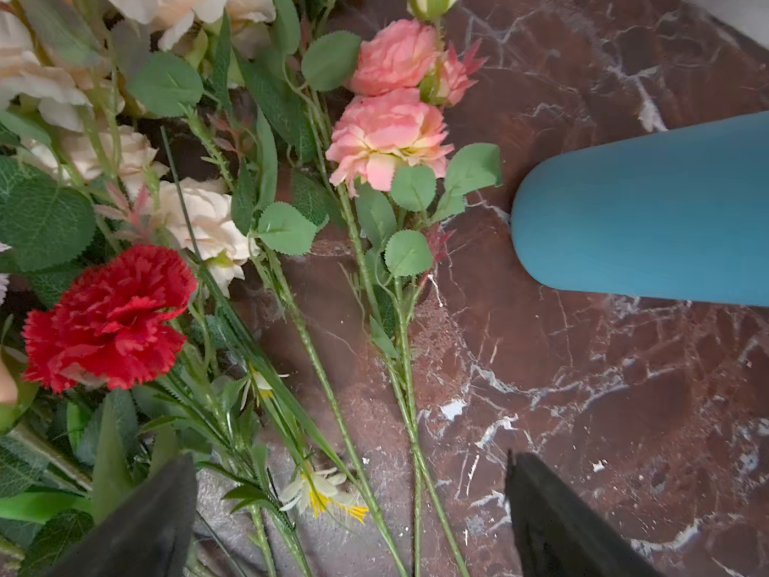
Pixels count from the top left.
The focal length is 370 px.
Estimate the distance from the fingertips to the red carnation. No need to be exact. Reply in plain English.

Around 0.11 m to the red carnation.

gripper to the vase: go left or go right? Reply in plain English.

right

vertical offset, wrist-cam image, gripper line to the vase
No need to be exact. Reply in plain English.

0.04 m up in the tool frame.

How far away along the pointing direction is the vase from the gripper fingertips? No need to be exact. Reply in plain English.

Something like 0.10 m.

